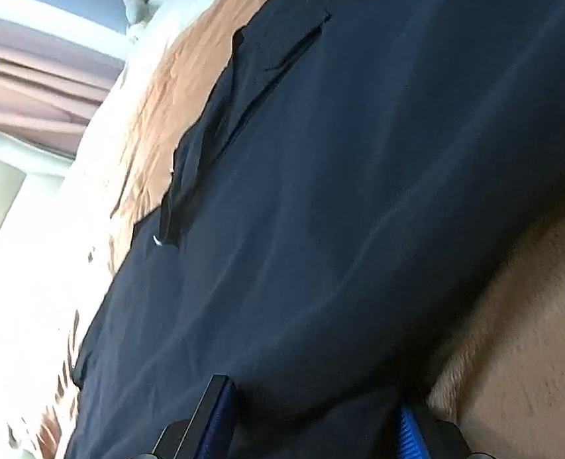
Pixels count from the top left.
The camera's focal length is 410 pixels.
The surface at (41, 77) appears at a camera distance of 126 centimeters.
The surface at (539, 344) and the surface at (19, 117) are 176 centimeters apart.
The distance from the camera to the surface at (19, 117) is 138 centimeters.
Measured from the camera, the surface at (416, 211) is 11 centimeters away.
